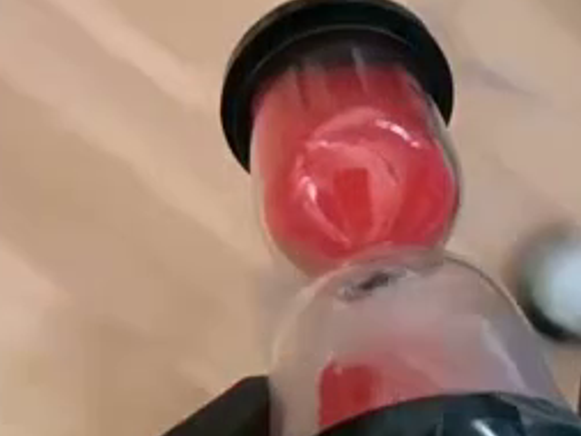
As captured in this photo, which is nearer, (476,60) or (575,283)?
(575,283)

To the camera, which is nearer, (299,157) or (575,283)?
(299,157)

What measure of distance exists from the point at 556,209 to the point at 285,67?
193 millimetres

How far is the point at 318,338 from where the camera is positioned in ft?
0.307

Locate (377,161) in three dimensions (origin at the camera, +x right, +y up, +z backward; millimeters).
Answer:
(15, 9, -124)

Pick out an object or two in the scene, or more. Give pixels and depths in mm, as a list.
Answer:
- red hourglass (350, 175): 124 mm

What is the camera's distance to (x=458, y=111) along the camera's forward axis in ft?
1.014

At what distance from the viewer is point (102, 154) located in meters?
0.293

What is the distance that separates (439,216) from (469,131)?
7.53 inches

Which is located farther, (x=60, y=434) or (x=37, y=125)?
(x=37, y=125)

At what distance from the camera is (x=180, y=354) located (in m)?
0.280

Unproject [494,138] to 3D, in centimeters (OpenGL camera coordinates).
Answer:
(8.5, 3.3, -30.8)

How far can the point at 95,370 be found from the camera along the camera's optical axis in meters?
0.276

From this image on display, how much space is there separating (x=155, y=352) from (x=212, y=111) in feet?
0.313

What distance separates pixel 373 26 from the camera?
150mm

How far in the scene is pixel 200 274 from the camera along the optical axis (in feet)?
0.939

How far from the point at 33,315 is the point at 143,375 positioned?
0.147ft

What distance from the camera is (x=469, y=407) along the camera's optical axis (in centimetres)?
7.3
